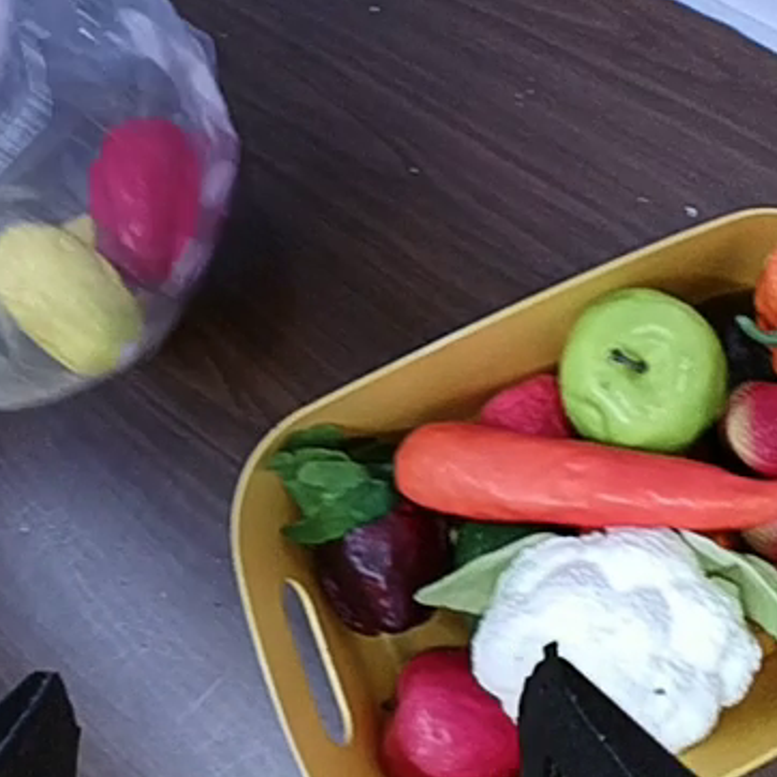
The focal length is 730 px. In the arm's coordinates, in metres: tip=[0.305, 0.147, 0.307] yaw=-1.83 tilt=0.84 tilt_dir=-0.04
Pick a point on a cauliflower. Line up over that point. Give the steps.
Cauliflower: pixel (625, 602)
Spot straight below the gripper: (425, 632)
Error right in the image ≈ 0.080 m
Error up in the image ≈ 0.009 m
Image right, in the arm's axes = (cos(yaw), sin(yaw)) = (cos(-1.83), sin(-1.83)) = (-0.256, -0.967)
Image up, in the arm's axes = (-sin(yaw), cos(yaw)) = (0.967, -0.256)
Move = error right × image right + error up × image up = 0.080 × (-0.256, -0.967) + 0.009 × (0.967, -0.256) = (-0.012, -0.080) m
New position = tip + move = (0.305, 0.147) + (-0.012, -0.080) = (0.293, 0.067) m
Distance to move = √((-0.012)² + (-0.080)²) = 0.081 m
Lined up to begin with (within 0.02 m)? 0.081 ≥ 0.02, so no
